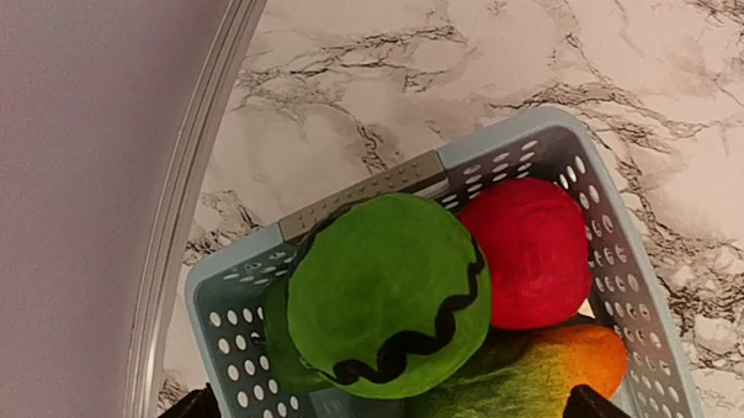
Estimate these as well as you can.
Question: If a scanner bar swept this photo starting at its right side, which would it pass over sooner, the red fruit @ column 527, row 226 or the green ball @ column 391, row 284?
Answer: the red fruit

Question: Trimming one side off the image so that the red fruit @ column 527, row 226 stays in, which side goes, the left or right?
Answer: left

